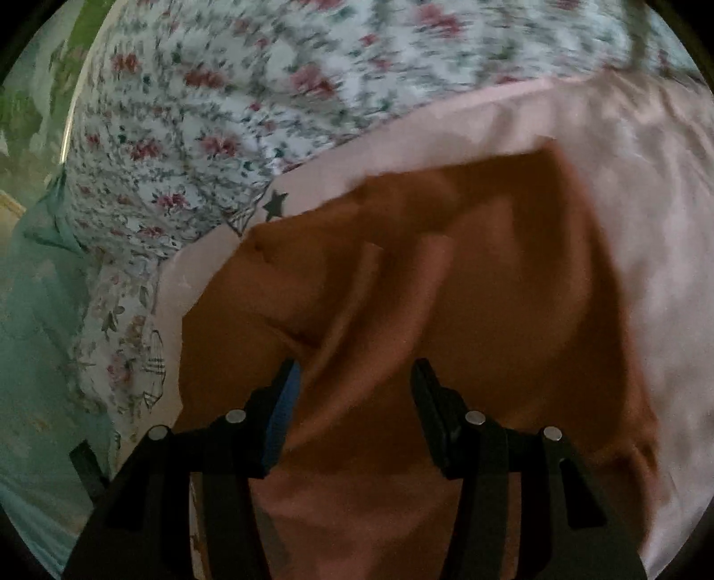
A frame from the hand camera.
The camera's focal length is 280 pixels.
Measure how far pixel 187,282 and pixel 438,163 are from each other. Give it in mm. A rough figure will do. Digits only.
408
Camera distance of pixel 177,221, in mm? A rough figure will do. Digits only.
389
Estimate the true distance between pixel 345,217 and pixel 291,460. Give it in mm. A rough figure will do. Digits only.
221
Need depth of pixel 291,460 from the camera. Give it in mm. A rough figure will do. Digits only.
207
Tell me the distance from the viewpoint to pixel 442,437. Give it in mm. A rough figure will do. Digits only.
73
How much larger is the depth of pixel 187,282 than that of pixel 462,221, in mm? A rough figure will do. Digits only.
230
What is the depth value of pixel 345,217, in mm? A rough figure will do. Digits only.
240
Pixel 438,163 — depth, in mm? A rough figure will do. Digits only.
211
